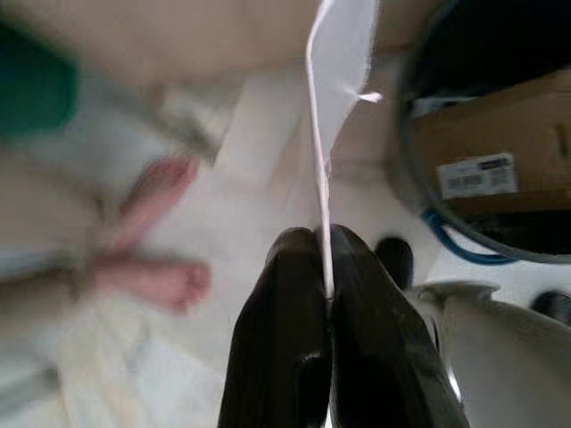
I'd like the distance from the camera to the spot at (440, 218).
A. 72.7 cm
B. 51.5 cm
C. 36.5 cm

C.

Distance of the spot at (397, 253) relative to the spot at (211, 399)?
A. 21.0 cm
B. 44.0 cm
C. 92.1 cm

B.

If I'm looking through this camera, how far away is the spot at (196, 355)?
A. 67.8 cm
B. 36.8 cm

A.

